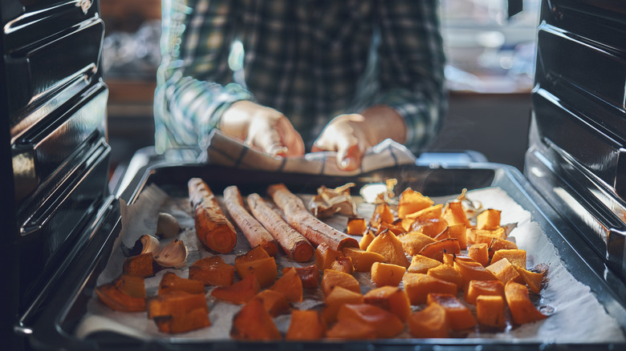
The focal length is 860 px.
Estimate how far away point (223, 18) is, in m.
1.099
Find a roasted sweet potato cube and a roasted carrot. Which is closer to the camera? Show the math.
Roasted sweet potato cube: at (371, 318), depth ≈ 59.2 cm
Roasted carrot: at (308, 220), depth ≈ 74.6 cm
Comparison: 59.2 < 74.6
Closer to the camera: roasted sweet potato cube
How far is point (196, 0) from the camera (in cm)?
108.4
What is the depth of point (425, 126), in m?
1.115
